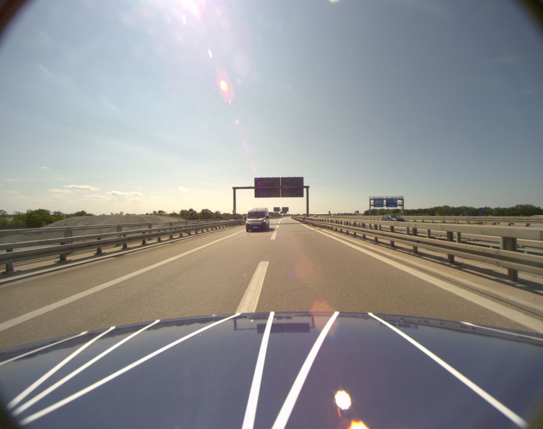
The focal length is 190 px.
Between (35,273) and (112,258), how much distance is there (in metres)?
2.16

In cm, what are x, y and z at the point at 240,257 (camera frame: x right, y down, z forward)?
(-130, 165, 770)

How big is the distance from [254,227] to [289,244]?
7841 mm

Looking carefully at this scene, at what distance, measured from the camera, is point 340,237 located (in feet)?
40.8

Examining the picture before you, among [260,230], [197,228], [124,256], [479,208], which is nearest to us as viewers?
[124,256]

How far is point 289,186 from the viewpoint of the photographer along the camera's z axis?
37941 millimetres

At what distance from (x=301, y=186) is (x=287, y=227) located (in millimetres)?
15412

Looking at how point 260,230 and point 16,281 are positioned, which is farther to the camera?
point 260,230

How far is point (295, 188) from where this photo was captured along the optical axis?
37846 millimetres

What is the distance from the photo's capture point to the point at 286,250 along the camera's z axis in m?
9.05

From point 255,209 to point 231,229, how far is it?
5.36m

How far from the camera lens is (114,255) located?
338 inches

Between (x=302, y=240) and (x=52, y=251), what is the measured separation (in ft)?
36.2

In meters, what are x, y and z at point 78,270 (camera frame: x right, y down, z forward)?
(-6.58, 1.83, 6.45)

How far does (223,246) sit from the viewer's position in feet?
35.5

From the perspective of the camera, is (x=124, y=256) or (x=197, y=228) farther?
(x=197, y=228)

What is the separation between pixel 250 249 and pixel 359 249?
5108mm

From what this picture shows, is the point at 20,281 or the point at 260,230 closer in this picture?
the point at 20,281

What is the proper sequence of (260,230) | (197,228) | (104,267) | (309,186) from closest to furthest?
1. (104,267)
2. (197,228)
3. (260,230)
4. (309,186)

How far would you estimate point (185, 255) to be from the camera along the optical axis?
8.62 metres

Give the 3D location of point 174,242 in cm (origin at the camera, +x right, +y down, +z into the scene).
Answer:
(-646, 170, 1252)

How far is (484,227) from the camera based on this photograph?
65.3 feet

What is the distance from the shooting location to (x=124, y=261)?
7.58 meters
